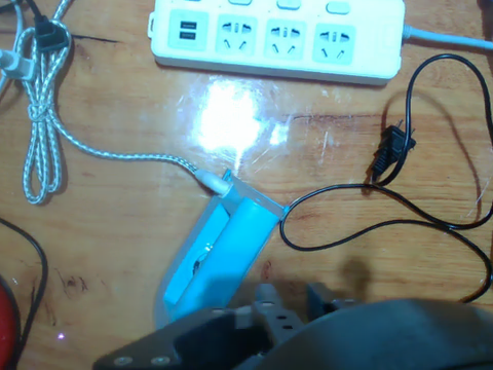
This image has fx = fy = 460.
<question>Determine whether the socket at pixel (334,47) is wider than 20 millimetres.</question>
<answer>yes</answer>
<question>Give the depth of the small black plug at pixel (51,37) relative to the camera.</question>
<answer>about 402 millimetres</answer>
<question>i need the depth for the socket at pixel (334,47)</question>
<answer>about 398 millimetres</answer>
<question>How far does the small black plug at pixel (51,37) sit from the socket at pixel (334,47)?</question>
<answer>about 243 millimetres</answer>
